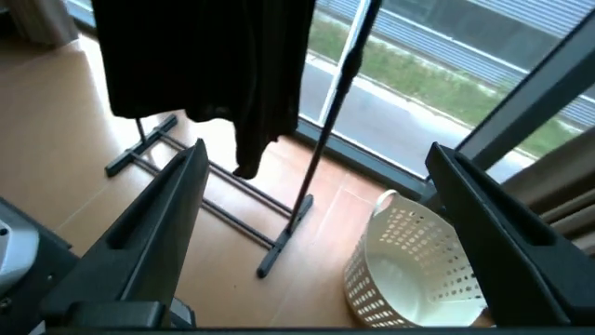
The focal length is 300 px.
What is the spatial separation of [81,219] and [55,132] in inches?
18.28

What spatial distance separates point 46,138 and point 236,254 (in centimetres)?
98.7

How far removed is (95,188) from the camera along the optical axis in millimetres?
1202

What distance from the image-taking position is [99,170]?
4.085ft

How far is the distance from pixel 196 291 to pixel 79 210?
57.1 cm

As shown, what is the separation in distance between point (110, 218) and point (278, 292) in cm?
70.2

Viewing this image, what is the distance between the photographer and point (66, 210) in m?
1.136

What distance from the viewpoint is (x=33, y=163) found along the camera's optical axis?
1.215 metres

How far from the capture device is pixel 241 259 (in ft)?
3.616

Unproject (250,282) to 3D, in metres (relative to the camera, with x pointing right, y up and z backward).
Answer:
(-0.158, -0.403, -1.063)

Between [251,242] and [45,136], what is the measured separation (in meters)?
1.023

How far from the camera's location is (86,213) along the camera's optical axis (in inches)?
44.97

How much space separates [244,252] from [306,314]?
30.9 centimetres

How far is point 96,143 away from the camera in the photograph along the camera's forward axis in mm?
1309

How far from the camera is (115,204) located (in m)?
1.181

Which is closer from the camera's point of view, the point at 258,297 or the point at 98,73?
the point at 258,297

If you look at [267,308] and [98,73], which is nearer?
[267,308]

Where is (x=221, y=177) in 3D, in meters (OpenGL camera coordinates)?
(-0.315, -0.038, -1.290)

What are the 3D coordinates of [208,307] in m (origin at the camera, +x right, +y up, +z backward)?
(-0.288, -0.463, -0.997)

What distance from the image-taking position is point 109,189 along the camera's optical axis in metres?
1.209
